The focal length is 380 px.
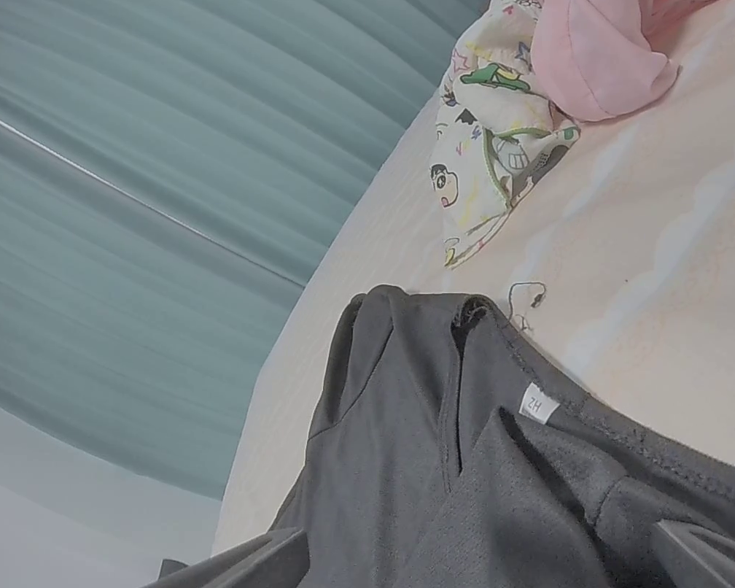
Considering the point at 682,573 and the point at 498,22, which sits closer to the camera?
the point at 682,573

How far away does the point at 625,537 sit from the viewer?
0.241 feet

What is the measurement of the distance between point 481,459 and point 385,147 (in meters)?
1.603

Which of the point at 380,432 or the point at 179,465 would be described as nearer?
the point at 380,432

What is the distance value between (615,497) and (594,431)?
0.092 ft

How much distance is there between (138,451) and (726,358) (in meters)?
2.639

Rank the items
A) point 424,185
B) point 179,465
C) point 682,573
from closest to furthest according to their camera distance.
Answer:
point 682,573, point 424,185, point 179,465

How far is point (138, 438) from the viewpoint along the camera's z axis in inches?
79.34

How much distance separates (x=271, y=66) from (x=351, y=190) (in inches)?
23.85

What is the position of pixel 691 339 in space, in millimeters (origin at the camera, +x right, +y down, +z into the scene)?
(102, 12, 90)

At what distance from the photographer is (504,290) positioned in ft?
0.666

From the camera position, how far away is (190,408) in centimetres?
206.6

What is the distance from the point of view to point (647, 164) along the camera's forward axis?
14.6 centimetres

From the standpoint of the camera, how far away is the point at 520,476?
0.108 meters

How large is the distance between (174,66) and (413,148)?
1.201 meters

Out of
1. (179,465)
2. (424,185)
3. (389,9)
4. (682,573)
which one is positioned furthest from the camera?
(179,465)

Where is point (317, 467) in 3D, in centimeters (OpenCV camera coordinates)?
(-5.1, 15.4, 32.8)

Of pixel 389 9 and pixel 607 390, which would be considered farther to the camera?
pixel 389 9

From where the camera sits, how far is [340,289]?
0.672 m

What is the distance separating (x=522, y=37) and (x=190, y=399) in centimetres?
225.1

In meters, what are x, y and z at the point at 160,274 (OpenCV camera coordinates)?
(-0.985, -0.107, 1.763)

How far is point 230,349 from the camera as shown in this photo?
1.953 meters

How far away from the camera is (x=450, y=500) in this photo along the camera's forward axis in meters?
0.131
